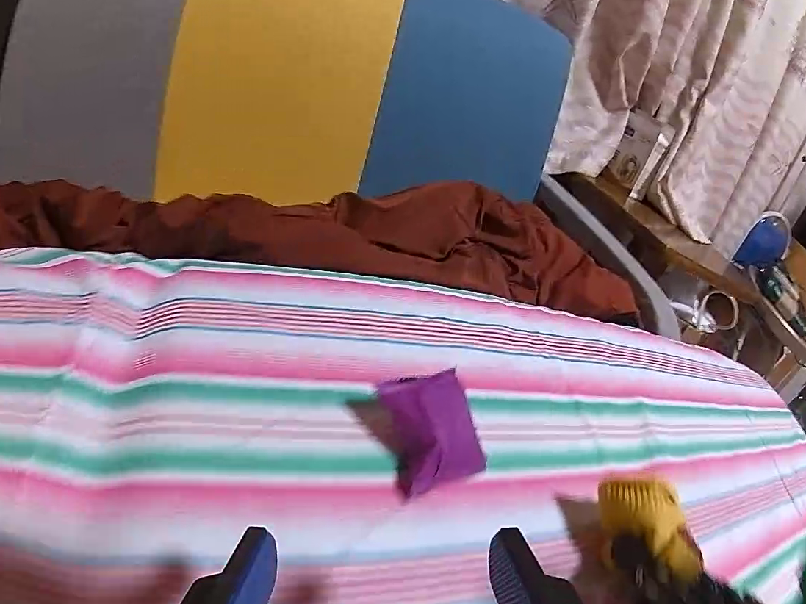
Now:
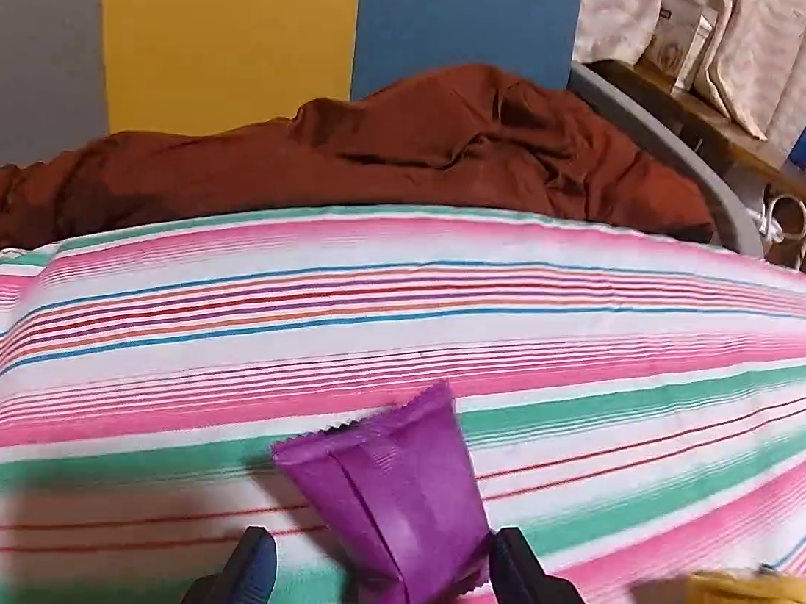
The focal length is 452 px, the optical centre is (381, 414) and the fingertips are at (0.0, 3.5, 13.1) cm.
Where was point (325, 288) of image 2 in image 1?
[375, 322]
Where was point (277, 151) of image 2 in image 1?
[339, 232]
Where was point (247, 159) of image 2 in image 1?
[318, 233]
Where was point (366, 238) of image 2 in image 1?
[397, 297]
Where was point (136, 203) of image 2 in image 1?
[244, 246]
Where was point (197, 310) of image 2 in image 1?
[302, 321]
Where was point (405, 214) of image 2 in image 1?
[419, 287]
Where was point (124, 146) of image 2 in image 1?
[241, 205]
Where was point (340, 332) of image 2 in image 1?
[389, 347]
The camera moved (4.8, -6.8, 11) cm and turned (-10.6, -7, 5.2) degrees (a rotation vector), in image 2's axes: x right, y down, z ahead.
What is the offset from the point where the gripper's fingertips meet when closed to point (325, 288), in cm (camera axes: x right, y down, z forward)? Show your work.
Match in image 1: (375, 322)
Lens distortion: small
With the camera's turn undone = (375, 322) rotated by (10.6, 7, -5.2) degrees = (419, 228)
Disparity in x = 419 - 325 = 94 px
Pixels from centre = 419 - 381 = 38 px
Depth = (focal length * move right - pixels from centre * move ahead) / disparity = (452 * 4.8 - 38 * 11) / 94 = (2169.6 - 418) / 94 = 1751.6 / 94 = 18.6 cm
Right of the camera = (x - centre x) * depth / focal length = (325 - 381) * 18.6 / 452 = -2.3 cm
Down from the camera = (y - centre y) * depth / focal length = (288 - 414) * 18.6 / 452 = -5.2 cm
Offset = (right, down, depth) - fingertips = (-2.3, -5.2, 18.6) - (0.0, 3.5, 13.1) = (-2.3, -8.7, 5.5) cm
Between the fingers? no
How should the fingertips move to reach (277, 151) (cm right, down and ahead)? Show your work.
Match in image 1: (339, 232)
Lens distortion: too large to triangulate
Depth ≈ 21.6 cm
Right of the camera ≈ -5.8 cm
Down from the camera ≈ -14.6 cm
Offset = (right, down, depth) - fingertips = (-5.8, -14.6, 21.6) - (0.0, 3.5, 13.1) = (-5.8, -18.1, 8.5) cm
Between the fingers? no
